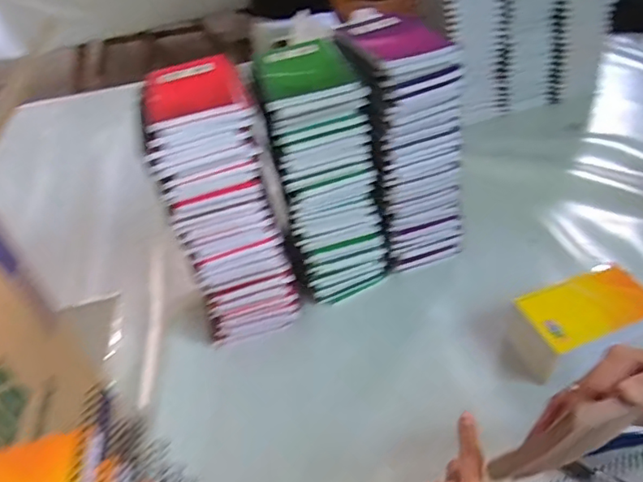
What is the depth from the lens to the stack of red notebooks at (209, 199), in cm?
59.4
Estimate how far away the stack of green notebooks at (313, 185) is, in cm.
61.2
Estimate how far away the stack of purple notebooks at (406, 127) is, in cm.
64.9
